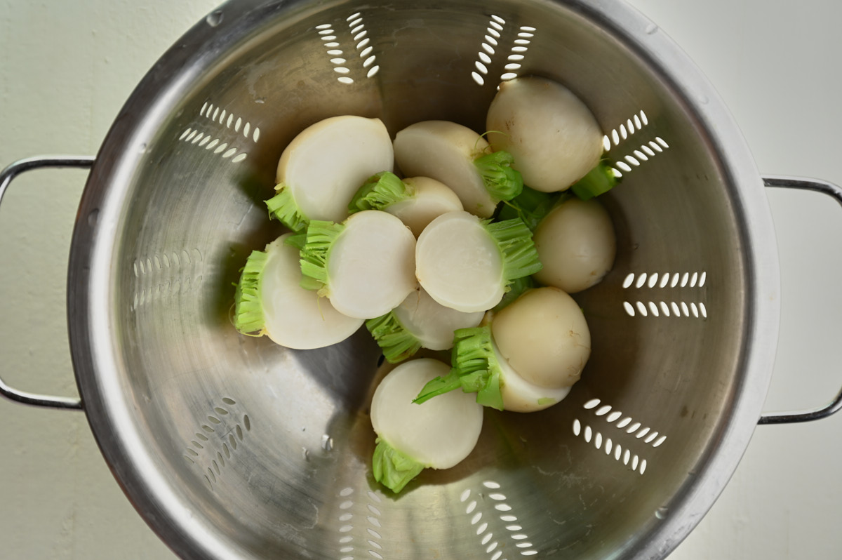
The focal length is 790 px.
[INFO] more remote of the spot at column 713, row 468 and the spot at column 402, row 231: spot at column 402, row 231
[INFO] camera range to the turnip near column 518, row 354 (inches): 11.9
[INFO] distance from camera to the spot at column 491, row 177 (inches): 11.9
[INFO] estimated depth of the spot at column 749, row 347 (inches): 10.1
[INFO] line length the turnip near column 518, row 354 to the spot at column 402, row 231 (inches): 2.5
